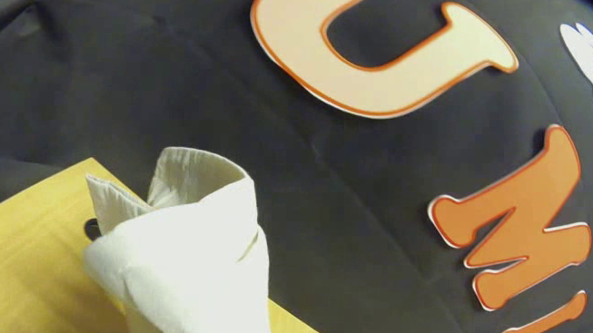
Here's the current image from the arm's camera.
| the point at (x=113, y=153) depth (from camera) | 50 cm |
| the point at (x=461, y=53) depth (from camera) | 33 cm |
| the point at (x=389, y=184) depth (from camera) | 44 cm |
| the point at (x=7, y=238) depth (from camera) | 26 cm |
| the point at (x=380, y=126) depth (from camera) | 41 cm |
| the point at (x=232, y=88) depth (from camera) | 42 cm |
